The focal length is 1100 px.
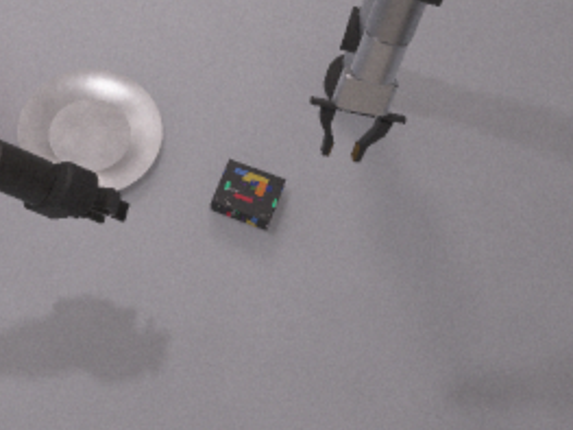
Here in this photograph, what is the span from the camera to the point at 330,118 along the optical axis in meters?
1.152

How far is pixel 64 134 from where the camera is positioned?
1.548m

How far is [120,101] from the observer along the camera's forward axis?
1.578 m

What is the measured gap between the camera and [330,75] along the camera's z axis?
63.34 inches

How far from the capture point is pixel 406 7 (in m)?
1.074

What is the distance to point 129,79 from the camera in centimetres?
158.5

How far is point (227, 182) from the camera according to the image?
1524mm

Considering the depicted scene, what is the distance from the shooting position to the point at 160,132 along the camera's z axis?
155.6 cm

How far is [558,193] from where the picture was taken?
161.6 centimetres
